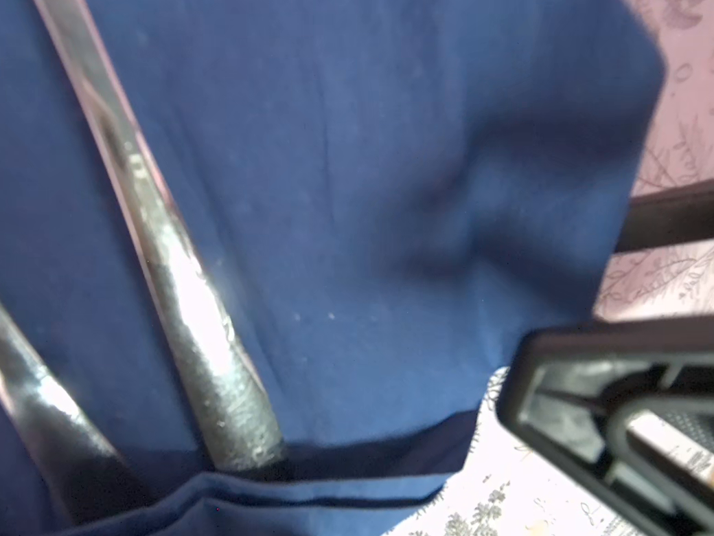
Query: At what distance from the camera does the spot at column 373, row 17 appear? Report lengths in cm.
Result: about 7.3 centimetres
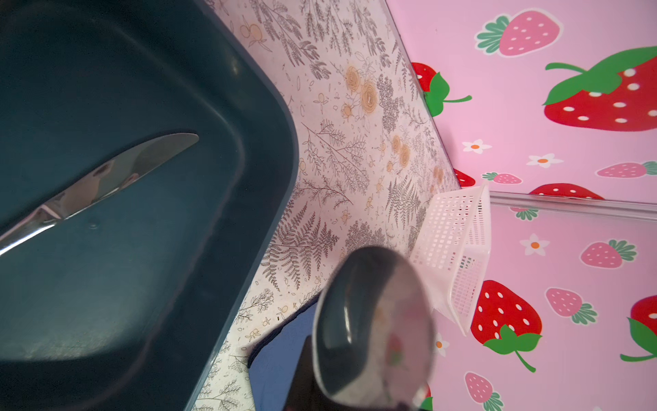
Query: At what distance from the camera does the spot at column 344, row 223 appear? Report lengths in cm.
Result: about 33.4 centimetres
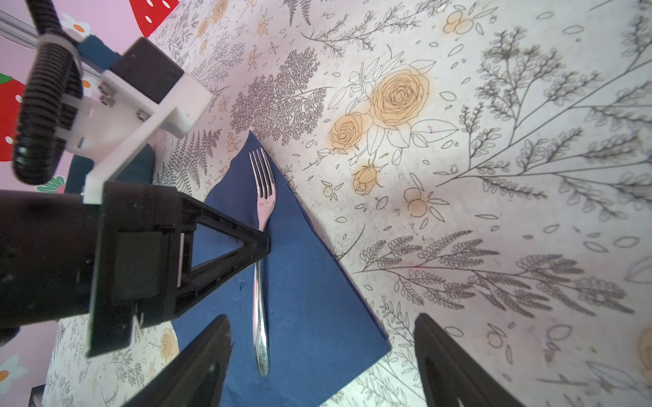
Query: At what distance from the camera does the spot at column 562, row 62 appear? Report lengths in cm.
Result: about 11.0 centimetres
